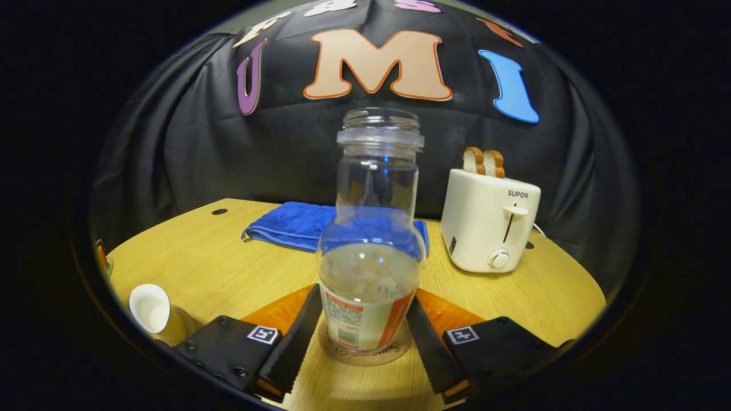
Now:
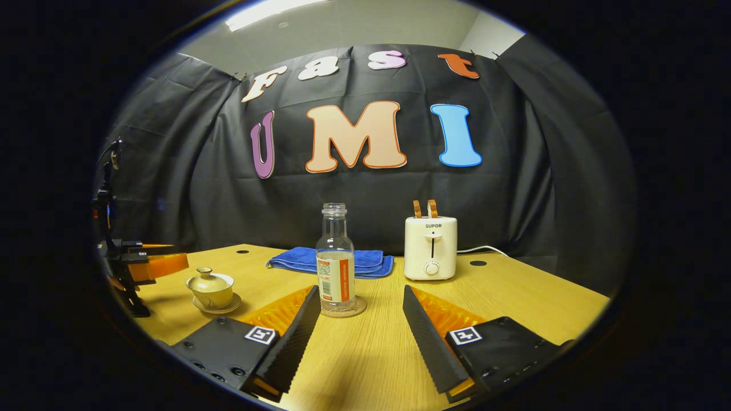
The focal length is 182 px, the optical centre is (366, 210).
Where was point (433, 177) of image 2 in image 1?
[484, 122]
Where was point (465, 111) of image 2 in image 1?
[517, 66]
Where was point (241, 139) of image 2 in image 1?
[226, 80]
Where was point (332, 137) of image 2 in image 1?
[346, 58]
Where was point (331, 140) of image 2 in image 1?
[344, 61]
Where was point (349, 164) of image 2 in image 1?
[370, 89]
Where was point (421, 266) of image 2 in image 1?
[485, 253]
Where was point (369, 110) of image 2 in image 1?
[400, 36]
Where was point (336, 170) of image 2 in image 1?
[349, 96]
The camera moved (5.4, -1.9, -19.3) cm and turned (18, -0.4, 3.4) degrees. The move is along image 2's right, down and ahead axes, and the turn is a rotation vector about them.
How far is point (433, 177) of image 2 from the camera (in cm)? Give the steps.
Same point in image 1: (484, 122)
Lens distortion: too large to triangulate
Depth ≈ 57.8 cm
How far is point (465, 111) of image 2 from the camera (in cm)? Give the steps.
Same point in image 1: (517, 66)
Lens distortion: too large to triangulate
Depth ≈ 53.0 cm
